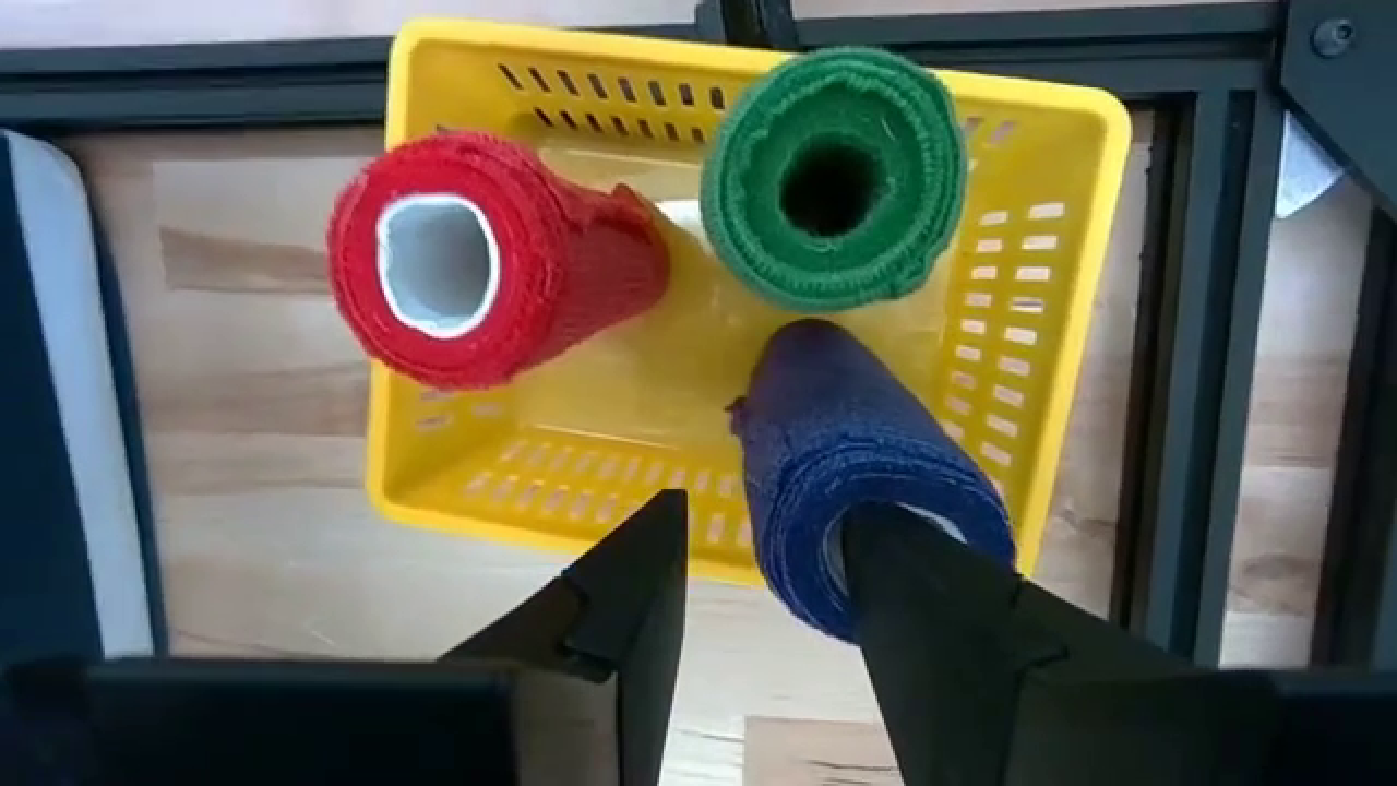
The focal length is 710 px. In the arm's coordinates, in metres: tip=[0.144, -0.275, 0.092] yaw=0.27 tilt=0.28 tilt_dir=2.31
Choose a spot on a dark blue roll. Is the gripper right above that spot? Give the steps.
Dark blue roll: pixel (861, 472)
Spot straight below the gripper: (767, 516)
Offset right in the picture ≈ 0.013 m
Offset up in the picture ≈ 0.010 m
Picture right, in the arm's axes = (cos(yaw), sin(yaw)) = (cos(0.27), sin(0.27)) = (0.964, 0.267)
Picture up, in the arm's axes = (-sin(yaw), cos(yaw)) = (-0.267, 0.964)
Move = offset right × picture right + offset up × picture up = 0.013 × (0.964, 0.267) + 0.010 × (-0.267, 0.964) = (0.010, 0.013) m
Target = tip + move = (0.144, -0.275) + (0.010, 0.013) = (0.154, -0.262) m
Distance to move = √(0.010² + 0.013²) = 0.016 m
Lined up (within 0.02 m)? 0.016 < 0.02, so yes
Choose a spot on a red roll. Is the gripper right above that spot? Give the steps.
Red roll: pixel (492, 249)
Spot straight below the gripper: (767, 516)
Offset right in the picture ≈ -0.042 m
Offset up in the picture ≈ 0.040 m
Picture right, in the arm's axes = (cos(yaw), sin(yaw)) = (cos(0.27), sin(0.27)) = (0.964, 0.267)
Picture up, in the arm's axes = (-sin(yaw), cos(yaw)) = (-0.267, 0.964)
Move = offset right × picture right + offset up × picture up = -0.042 × (0.964, 0.267) + 0.040 × (-0.267, 0.964) = (-0.051, 0.027) m
Target = tip + move = (0.144, -0.275) + (-0.051, 0.027) = (0.093, -0.248) m
Distance to move = √((-0.051)² + 0.027²) = 0.058 m
Lined up (within 0.02 m)? 0.058 ≥ 0.02, so no
